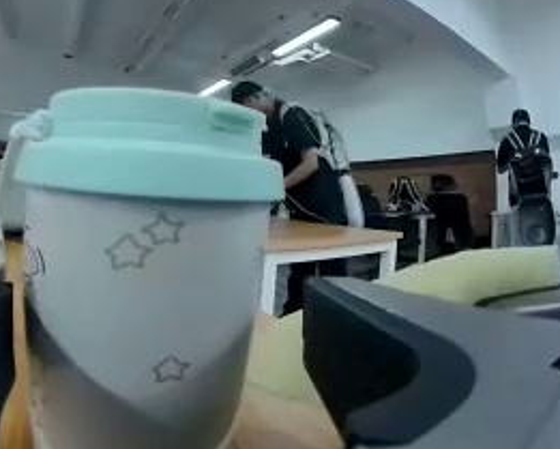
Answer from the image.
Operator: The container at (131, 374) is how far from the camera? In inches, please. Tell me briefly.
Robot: The camera sees the container at (131, 374) at a depth of 3.1 inches.
